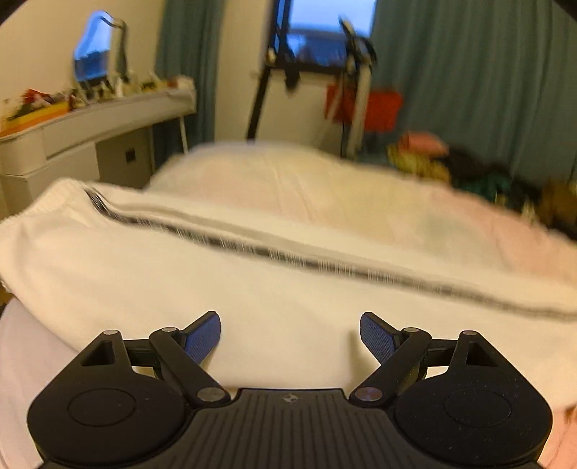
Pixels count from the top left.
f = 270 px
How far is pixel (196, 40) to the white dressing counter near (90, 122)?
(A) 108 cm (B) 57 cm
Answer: (A) 108 cm
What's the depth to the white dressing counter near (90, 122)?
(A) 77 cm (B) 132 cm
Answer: (A) 77 cm
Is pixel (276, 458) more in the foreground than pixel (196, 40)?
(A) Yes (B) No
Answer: (A) Yes
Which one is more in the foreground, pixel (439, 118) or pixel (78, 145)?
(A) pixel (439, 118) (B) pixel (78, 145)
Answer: (B) pixel (78, 145)
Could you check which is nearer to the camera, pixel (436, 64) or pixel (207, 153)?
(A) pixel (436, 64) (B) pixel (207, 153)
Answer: (B) pixel (207, 153)
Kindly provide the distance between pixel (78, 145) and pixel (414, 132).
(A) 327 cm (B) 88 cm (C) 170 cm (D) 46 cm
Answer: (C) 170 cm
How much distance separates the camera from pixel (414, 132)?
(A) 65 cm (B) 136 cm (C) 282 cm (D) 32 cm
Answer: (B) 136 cm
